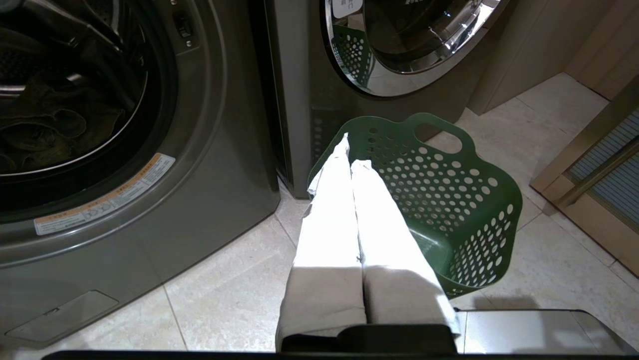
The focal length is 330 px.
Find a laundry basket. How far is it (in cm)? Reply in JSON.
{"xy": [456, 194], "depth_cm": 73.8}
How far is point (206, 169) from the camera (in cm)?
62.2
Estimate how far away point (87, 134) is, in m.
0.668
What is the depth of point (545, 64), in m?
1.083
